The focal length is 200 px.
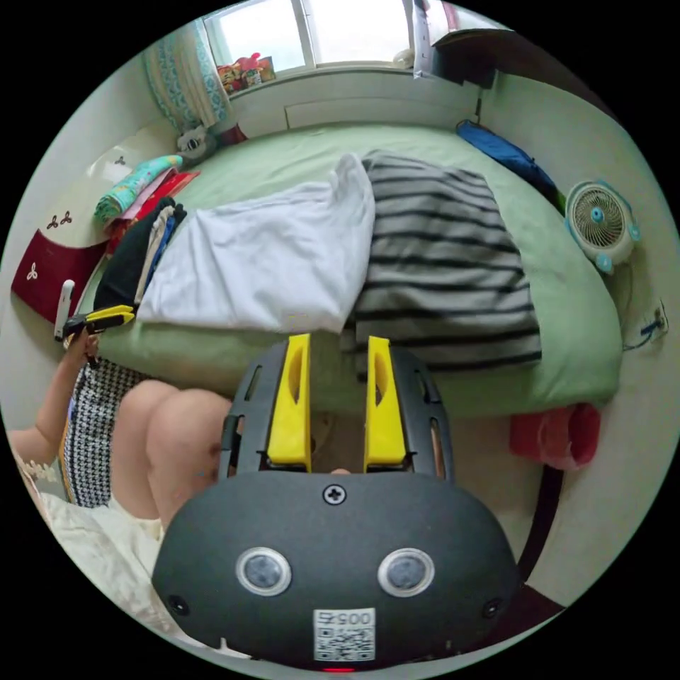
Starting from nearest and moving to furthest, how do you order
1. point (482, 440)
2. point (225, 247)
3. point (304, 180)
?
1. point (225, 247)
2. point (304, 180)
3. point (482, 440)

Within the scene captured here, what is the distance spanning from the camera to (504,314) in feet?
0.65

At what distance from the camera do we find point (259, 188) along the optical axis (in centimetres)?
44.5

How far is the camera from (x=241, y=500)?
41mm

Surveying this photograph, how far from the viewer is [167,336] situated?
307mm

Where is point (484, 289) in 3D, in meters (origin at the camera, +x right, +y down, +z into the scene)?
(0.183, -0.070, 0.211)

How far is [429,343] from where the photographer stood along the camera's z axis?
216 mm

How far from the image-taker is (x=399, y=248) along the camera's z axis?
217 mm

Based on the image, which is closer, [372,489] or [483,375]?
[372,489]

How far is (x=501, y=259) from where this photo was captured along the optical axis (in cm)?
21.6

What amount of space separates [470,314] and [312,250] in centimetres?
25.4

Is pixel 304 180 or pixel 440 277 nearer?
pixel 440 277

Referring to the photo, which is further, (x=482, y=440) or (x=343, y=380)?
(x=482, y=440)

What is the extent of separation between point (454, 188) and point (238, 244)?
41.7cm

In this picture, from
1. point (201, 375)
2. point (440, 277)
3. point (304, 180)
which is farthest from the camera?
point (304, 180)

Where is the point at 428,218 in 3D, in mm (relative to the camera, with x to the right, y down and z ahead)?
(113, -163, 214)

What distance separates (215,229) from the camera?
0.40 m

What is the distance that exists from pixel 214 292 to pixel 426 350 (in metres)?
0.36

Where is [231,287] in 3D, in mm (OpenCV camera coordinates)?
(-192, -98, 308)

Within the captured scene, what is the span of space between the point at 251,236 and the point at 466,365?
0.45 m

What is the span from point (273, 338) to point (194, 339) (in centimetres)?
16.8

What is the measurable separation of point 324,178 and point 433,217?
0.37 meters

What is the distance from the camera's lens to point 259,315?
27.3cm
